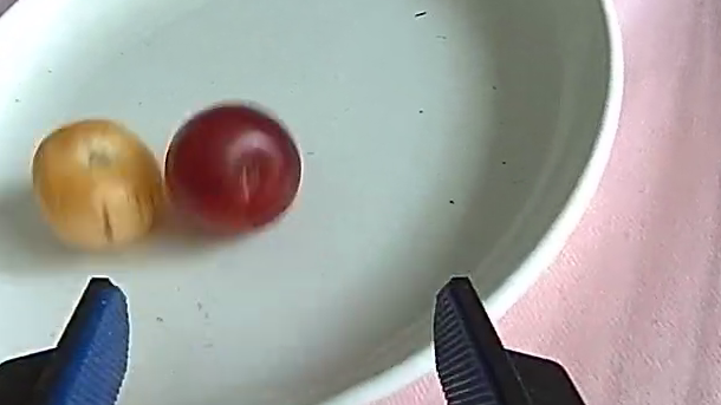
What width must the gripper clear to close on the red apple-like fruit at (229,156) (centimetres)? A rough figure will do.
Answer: Roughly 4 centimetres.
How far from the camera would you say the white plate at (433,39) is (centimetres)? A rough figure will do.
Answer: I'd say 26 centimetres.
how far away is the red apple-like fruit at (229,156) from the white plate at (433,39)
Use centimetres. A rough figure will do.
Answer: My estimate is 9 centimetres.
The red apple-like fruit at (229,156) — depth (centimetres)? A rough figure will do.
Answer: Its depth is about 21 centimetres.
